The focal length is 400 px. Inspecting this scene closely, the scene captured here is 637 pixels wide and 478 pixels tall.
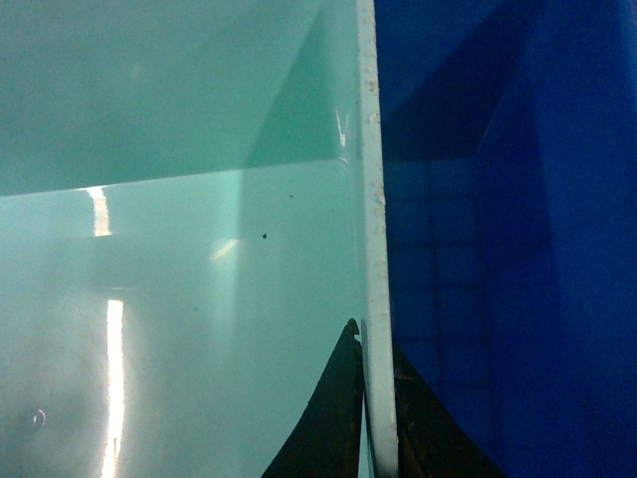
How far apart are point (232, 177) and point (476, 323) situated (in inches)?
6.18

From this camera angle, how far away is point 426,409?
0.07 metres

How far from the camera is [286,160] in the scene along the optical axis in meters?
0.18

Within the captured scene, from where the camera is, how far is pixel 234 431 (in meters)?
0.17

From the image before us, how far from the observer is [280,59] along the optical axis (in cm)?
12.6

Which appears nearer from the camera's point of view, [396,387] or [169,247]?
[396,387]

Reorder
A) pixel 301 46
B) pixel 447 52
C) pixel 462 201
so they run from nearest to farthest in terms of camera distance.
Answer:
pixel 301 46
pixel 447 52
pixel 462 201

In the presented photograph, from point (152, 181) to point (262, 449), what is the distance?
130mm

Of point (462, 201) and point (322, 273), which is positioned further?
point (462, 201)

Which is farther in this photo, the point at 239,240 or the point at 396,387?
the point at 239,240

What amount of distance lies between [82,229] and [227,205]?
75 millimetres

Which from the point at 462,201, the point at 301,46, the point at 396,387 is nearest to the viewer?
the point at 396,387

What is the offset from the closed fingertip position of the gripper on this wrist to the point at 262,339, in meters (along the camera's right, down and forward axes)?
(-0.036, 0.016, 0.067)

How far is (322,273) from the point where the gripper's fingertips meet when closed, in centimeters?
7.8

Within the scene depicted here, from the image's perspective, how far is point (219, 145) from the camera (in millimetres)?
168

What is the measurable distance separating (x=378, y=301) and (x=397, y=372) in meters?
0.02

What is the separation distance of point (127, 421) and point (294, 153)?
13.5 cm

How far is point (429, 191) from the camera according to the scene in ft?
0.80

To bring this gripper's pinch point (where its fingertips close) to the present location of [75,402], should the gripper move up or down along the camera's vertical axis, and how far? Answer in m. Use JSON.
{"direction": "down", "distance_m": 0.045}

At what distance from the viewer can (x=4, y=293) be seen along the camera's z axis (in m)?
0.19

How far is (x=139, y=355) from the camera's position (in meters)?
0.17

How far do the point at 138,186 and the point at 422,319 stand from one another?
0.17 meters

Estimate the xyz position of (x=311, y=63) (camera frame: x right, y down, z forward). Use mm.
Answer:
(-5, -59, 127)

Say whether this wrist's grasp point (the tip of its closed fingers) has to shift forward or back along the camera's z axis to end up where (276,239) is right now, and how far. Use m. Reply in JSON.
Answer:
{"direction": "forward", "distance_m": 0.075}

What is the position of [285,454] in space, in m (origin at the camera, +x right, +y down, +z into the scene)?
(-0.006, 0.033, 0.063)

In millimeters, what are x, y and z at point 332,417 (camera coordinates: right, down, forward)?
(1, 30, 70)

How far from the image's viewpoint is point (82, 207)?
19.3 centimetres
